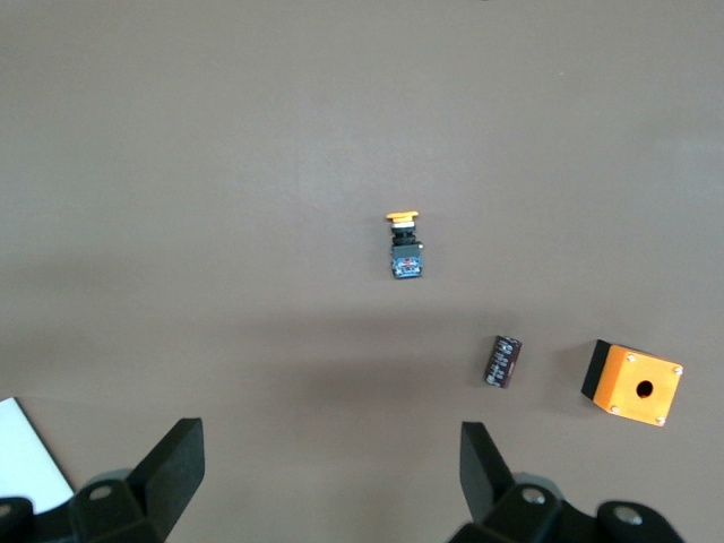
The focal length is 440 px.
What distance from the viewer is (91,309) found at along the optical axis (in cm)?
55.8

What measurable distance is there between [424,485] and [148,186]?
1.738 ft

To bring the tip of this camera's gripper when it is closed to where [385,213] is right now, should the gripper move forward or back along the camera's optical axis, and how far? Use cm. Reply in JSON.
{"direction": "forward", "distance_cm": 38.7}

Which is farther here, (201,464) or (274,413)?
(274,413)

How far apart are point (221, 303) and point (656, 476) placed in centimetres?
62.7

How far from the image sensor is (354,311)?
0.562 meters

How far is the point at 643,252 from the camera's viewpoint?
559mm

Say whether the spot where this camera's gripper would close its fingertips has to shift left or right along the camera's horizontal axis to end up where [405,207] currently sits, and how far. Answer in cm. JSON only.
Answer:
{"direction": "right", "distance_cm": 6.2}

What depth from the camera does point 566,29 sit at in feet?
1.742

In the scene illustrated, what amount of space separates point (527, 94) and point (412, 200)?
0.634 ft

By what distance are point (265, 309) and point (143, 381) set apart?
18.8cm

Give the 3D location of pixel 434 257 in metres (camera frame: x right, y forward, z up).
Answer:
(0.089, 0.557, 0.020)

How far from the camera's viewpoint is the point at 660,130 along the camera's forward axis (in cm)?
54.4

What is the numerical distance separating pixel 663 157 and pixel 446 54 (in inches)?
11.94

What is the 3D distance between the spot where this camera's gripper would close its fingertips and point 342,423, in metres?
0.435

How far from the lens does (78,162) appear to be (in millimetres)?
540

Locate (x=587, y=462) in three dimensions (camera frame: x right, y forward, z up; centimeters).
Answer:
(30.0, 58.5, -25.5)

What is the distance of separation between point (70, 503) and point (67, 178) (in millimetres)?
558

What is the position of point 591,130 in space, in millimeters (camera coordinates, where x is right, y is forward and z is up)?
(283, 543, 178)

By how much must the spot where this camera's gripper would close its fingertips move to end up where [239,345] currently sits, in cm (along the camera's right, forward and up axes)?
(-15.1, 40.1, -3.4)

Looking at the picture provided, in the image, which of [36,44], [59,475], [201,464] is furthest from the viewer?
[59,475]

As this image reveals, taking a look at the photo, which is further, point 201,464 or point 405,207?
point 405,207

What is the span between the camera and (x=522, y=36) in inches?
20.92

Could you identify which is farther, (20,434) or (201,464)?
(20,434)

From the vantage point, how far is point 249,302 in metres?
0.559

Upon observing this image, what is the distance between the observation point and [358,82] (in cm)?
53.5

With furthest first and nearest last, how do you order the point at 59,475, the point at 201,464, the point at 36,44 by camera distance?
1. the point at 59,475
2. the point at 36,44
3. the point at 201,464
